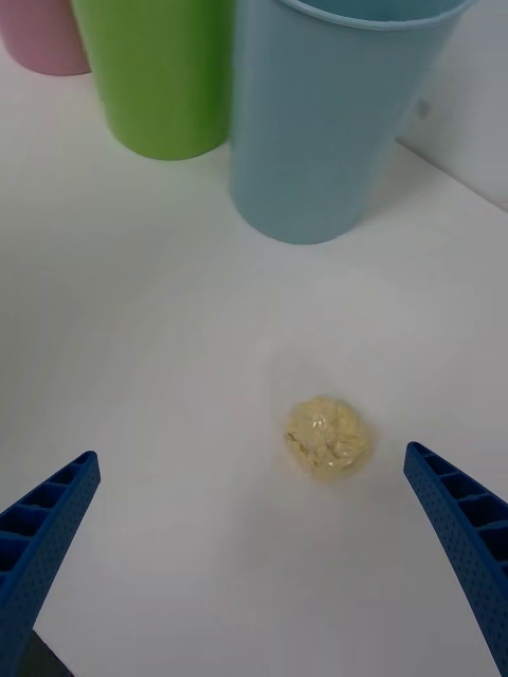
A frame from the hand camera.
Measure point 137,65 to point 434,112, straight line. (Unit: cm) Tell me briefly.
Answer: I'd say 31.8 cm.
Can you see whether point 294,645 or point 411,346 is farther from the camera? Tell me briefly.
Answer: It would be point 411,346.
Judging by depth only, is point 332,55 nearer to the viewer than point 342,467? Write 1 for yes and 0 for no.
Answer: 1
